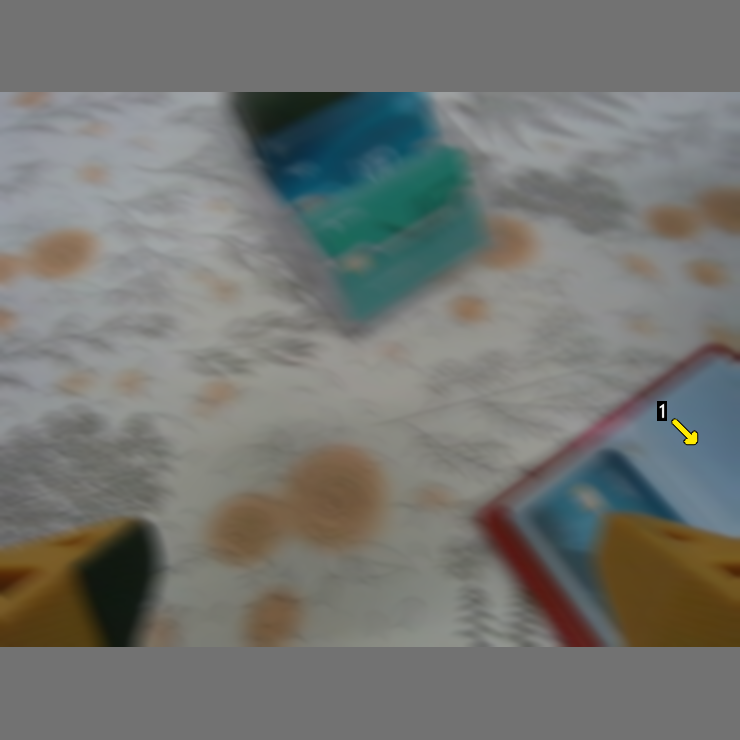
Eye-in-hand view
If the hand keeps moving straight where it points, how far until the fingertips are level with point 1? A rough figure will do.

10 centimeters

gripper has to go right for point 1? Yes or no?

yes

